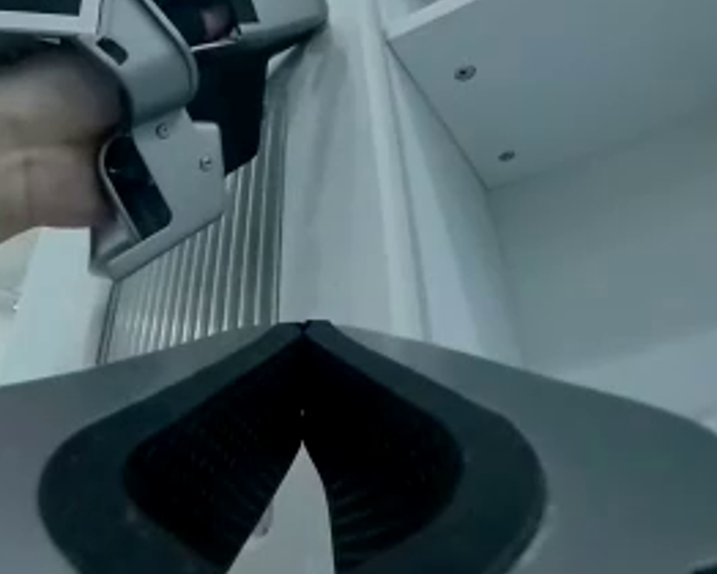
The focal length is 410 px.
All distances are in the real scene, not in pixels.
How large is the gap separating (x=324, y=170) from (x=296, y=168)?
0.020m

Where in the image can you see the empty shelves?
(712, 53)

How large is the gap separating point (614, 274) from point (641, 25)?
209mm

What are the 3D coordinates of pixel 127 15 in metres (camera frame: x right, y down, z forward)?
(-0.081, -0.090, 0.108)

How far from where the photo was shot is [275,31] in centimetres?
16.5

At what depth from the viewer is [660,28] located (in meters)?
0.224

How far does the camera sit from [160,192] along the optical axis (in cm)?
14.4

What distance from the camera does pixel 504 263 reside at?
0.408m

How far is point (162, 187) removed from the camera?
144mm

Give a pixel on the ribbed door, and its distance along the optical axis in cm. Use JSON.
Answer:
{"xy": [220, 261], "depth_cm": 24.7}

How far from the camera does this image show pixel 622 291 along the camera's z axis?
350 mm

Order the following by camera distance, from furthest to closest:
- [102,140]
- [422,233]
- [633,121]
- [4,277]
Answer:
[4,277]
[633,121]
[422,233]
[102,140]

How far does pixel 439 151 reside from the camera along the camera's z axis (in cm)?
27.6

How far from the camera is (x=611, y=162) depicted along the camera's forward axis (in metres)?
0.364

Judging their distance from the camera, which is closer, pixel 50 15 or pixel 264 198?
pixel 50 15

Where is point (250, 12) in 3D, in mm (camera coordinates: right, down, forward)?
(-48, -120, 152)

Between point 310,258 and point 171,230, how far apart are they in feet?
0.237

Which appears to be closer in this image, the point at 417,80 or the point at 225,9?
the point at 225,9

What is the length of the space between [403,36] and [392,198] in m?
0.116
